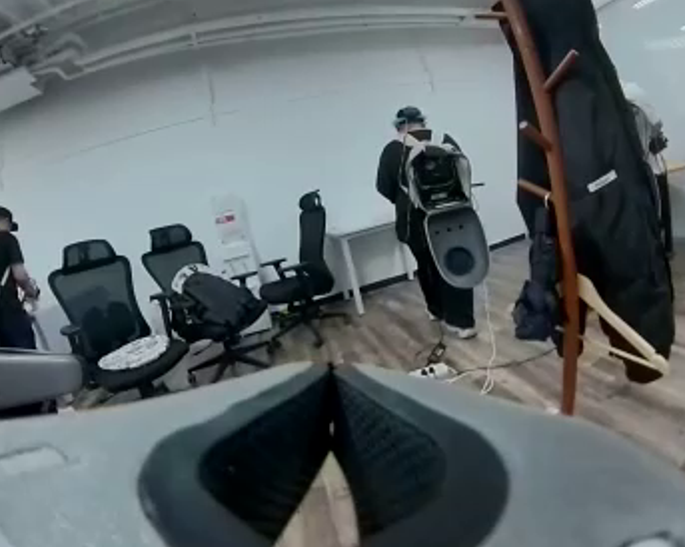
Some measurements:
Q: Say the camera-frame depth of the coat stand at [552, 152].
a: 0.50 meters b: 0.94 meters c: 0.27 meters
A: a
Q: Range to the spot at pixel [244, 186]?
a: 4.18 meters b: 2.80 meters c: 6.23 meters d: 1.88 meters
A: b
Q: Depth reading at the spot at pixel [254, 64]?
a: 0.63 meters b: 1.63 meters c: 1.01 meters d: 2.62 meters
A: d
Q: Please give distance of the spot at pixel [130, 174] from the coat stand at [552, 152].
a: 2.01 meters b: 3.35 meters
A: b
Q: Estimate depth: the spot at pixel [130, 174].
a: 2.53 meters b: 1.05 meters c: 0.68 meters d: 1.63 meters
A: a
